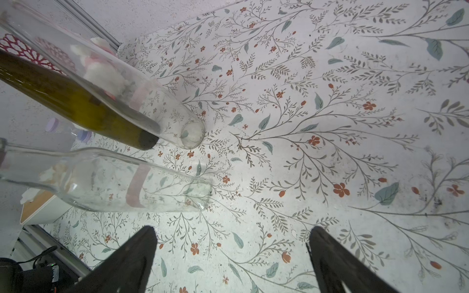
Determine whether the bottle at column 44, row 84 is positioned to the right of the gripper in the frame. No.
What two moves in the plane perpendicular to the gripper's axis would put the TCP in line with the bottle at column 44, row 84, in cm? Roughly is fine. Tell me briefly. Move 29 cm left and 5 cm up.
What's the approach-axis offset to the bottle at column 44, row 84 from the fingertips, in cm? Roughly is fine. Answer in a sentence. For the fingertips to be even with the bottle at column 44, row 84, the arm must advance 20 cm.
